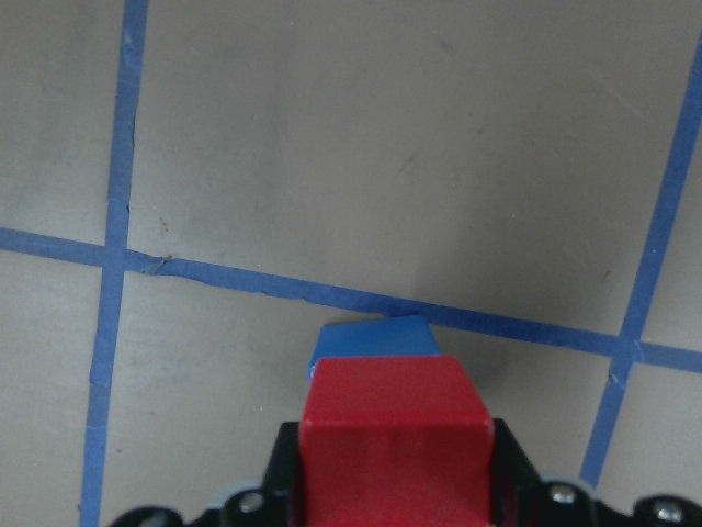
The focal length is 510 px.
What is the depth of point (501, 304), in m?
0.230
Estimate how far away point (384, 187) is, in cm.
22.2
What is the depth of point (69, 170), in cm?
22.3
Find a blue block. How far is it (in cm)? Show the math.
Pixel: (372, 339)
Edge pixels: (312, 355), (430, 329)
Size in pixels = sqrt((430 - 312)^2 + (355 - 329)^2) = 121 px
Actual size: about 5.0 cm
Distance from the camera = focal length * actual size / size in pixels = 510 * 5.0 / 121 = 21.1 cm
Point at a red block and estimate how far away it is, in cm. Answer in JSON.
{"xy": [395, 440], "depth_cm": 12.4}
